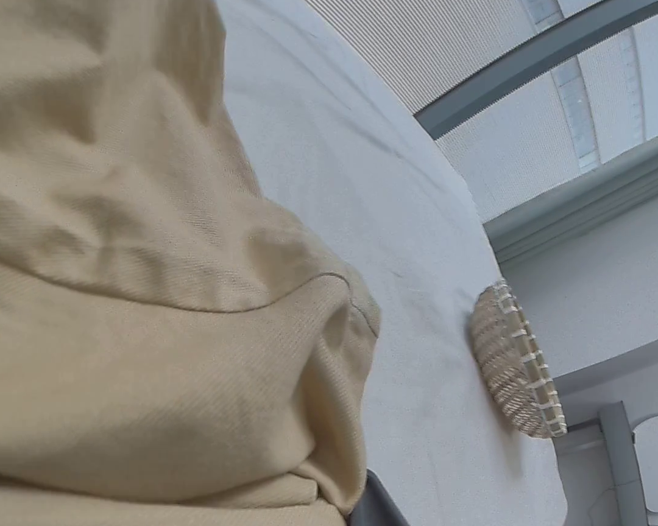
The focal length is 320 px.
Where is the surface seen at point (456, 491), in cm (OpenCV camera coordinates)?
(12.5, 21.9, 24.3)

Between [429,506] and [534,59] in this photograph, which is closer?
[429,506]

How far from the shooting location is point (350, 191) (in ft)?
1.160

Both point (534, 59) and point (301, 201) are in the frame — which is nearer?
point (301, 201)

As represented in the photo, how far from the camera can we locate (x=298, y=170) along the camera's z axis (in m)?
0.290

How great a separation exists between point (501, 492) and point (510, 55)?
4.885 ft

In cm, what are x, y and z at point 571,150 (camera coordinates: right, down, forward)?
(119.4, -59.3, 130.0)

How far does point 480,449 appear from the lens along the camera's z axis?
1.029ft

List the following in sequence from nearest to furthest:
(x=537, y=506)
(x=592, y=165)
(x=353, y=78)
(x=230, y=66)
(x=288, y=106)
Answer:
(x=230, y=66), (x=288, y=106), (x=537, y=506), (x=353, y=78), (x=592, y=165)

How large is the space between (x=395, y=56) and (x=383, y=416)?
1.312 meters

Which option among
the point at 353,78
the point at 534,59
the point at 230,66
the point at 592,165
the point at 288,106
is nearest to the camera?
the point at 230,66

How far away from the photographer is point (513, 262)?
5.563 feet

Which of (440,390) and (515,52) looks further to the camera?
(515,52)

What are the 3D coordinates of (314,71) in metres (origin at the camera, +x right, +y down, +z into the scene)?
(-0.023, -0.304, 0.464)

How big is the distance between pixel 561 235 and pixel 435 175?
50.30 inches

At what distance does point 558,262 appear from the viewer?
1611mm

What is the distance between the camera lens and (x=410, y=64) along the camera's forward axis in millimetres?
1147

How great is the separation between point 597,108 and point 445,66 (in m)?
0.753

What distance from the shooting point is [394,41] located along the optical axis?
107.2cm

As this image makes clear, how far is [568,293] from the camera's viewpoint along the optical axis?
1.515 meters

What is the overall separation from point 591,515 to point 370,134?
2.583m

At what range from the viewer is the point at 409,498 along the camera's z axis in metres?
0.199

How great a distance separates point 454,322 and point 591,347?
157.4cm
